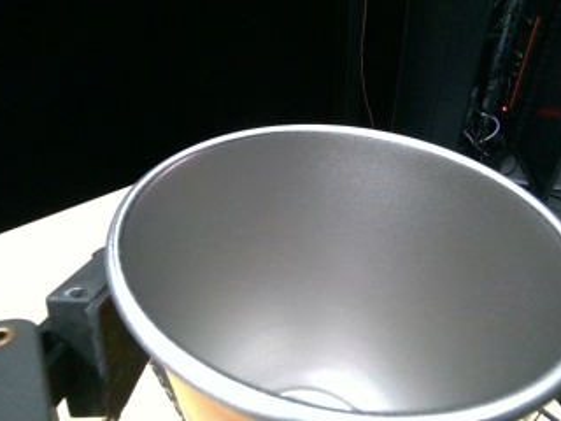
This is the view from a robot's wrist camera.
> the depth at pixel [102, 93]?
103 centimeters
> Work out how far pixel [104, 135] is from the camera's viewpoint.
108 centimeters
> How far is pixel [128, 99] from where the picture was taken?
109 centimeters
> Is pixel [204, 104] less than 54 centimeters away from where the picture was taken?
no
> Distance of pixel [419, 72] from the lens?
149 centimeters
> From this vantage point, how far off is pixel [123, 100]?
108 centimeters
